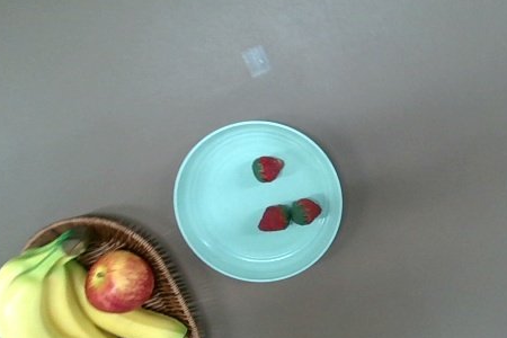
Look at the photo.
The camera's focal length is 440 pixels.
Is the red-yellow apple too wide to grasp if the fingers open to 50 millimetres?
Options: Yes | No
Yes
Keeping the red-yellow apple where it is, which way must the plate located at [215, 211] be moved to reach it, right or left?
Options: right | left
left
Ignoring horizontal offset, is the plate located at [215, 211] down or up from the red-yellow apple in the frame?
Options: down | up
up
